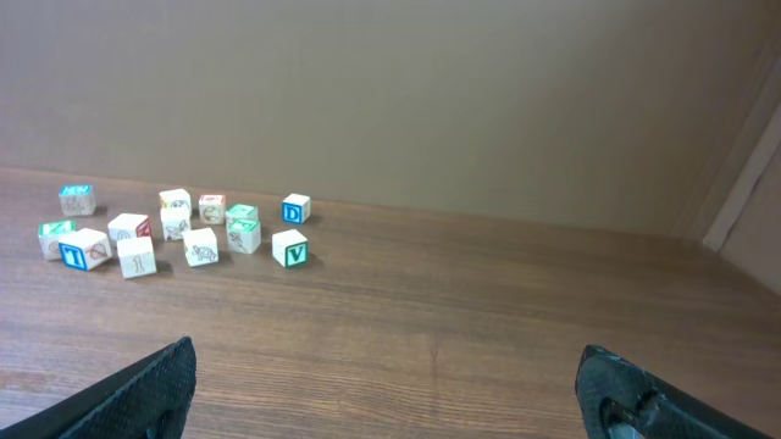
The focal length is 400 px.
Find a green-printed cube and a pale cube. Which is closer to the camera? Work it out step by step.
Green-printed cube: pixel (242, 229), depth ≈ 45.2 cm
Pale cube: pixel (134, 248), depth ≈ 39.8 cm
Compare the depths: 39.8 < 45.2
Closer: pale cube
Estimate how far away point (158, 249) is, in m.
0.450
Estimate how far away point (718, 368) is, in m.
0.377
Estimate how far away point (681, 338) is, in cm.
41.4
